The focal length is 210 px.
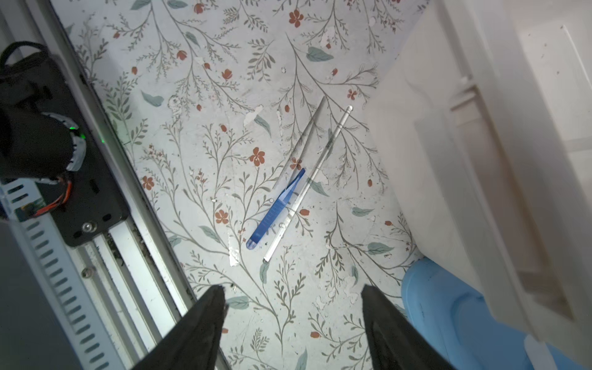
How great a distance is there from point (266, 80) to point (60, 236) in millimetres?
287

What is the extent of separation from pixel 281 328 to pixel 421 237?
184mm

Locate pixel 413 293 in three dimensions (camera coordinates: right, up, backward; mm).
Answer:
(135, -120, -234)

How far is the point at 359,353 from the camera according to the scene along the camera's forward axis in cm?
24.2

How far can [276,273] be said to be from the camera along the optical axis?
241 mm

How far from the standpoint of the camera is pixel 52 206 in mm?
219

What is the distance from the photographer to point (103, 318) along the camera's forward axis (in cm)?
23.1

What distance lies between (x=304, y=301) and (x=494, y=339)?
0.217 metres

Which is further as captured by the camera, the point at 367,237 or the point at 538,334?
the point at 367,237

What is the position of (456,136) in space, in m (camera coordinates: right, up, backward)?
(0.064, 0.016, -0.081)

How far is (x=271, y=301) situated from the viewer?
240 millimetres

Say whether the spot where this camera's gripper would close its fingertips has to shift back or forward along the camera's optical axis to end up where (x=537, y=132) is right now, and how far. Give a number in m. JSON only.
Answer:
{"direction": "back", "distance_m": 0.019}

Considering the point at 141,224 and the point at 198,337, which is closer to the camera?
the point at 198,337

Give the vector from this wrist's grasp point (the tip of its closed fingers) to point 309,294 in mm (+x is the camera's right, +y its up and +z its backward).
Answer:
(19, -75, -147)

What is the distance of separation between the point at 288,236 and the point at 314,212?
41 millimetres

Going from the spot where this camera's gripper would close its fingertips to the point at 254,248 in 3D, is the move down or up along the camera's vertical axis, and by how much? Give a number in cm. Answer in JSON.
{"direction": "down", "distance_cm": 2.5}

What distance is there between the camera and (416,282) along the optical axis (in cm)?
23.4

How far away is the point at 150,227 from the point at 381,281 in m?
0.275

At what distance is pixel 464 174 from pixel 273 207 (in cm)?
17.2

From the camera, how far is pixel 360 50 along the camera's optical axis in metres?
0.252

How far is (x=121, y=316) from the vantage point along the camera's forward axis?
23.2 cm

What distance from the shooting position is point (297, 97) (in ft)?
0.812

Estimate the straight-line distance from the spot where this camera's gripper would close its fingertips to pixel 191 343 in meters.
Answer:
0.043

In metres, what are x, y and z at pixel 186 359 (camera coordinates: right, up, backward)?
(-0.033, -0.052, -0.064)

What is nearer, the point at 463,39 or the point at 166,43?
the point at 463,39
